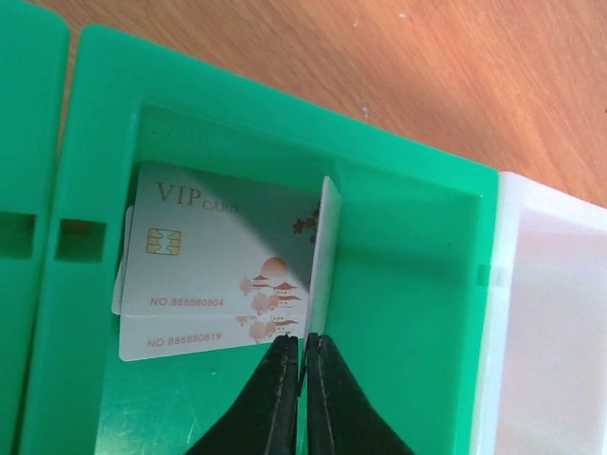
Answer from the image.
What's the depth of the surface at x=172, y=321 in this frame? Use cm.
13 centimetres.
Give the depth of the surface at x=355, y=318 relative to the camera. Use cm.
16 centimetres.
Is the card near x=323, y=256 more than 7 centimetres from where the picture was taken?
Yes.
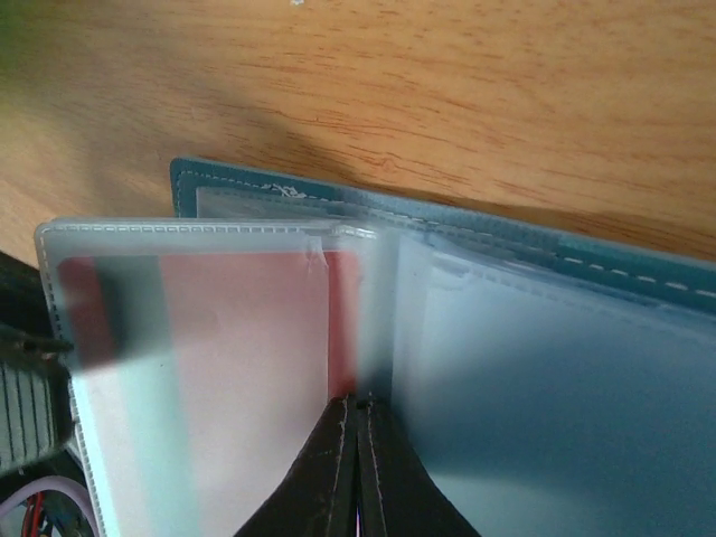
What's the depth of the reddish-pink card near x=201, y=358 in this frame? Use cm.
9 centimetres.
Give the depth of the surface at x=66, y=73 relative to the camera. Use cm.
15 centimetres.
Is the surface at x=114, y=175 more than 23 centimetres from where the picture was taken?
No.
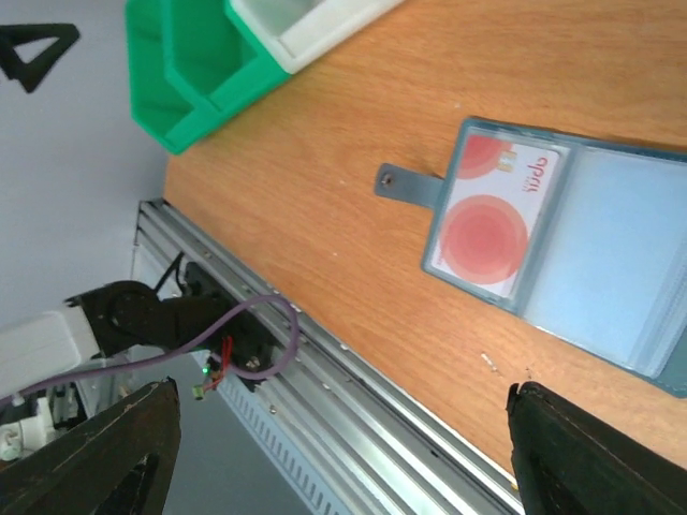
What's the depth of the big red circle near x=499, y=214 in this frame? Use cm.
24 centimetres.
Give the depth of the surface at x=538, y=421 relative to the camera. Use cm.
8 centimetres.
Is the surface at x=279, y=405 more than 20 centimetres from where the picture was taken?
Yes.
